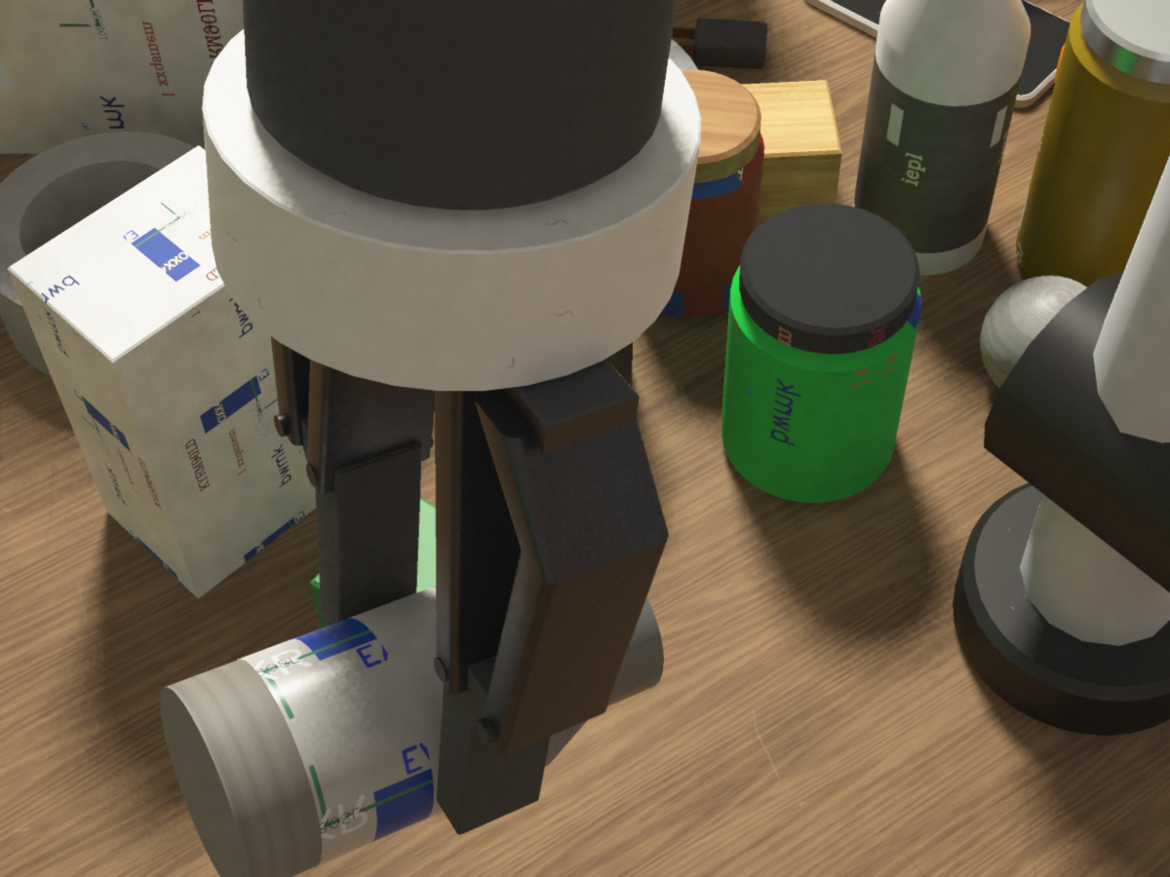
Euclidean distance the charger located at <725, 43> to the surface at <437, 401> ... 0.673 m
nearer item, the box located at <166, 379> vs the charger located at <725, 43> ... the box
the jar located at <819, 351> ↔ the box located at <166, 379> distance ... 0.242 m
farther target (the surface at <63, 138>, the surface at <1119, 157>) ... the surface at <63, 138>
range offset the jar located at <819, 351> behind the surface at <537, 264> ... 0.435 m
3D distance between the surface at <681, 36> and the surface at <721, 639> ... 0.358 m
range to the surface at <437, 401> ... 0.273 m
